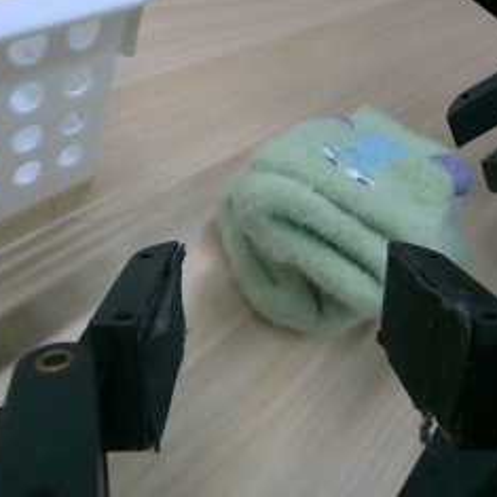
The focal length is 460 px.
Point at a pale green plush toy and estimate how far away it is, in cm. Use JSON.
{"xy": [352, 185], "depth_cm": 13.2}
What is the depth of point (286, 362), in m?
0.157
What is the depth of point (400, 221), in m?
0.129
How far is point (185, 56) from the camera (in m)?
0.234
